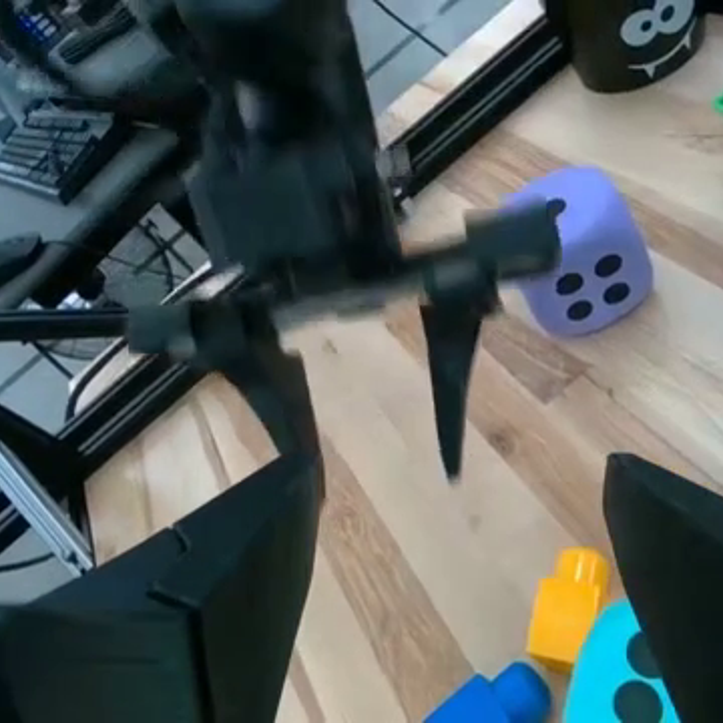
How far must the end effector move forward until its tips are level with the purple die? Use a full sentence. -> Ignoring sideways offset, the purple die is ahead of the fingertips along the gripper's axis by 0.303 meters.
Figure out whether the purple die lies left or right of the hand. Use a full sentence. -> Measured against the claw, the purple die lies right.
